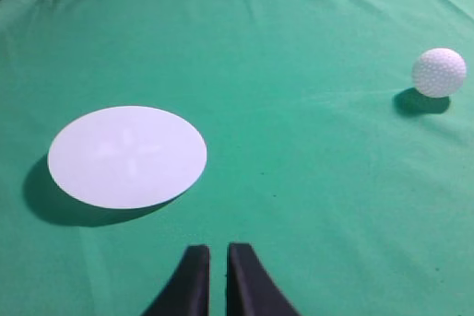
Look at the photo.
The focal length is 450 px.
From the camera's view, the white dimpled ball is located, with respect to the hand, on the right.
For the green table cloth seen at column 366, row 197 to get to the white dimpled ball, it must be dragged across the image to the right.
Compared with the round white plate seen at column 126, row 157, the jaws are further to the right in the image.
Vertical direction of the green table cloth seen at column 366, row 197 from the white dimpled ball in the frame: down
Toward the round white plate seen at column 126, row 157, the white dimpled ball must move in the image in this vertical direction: down.
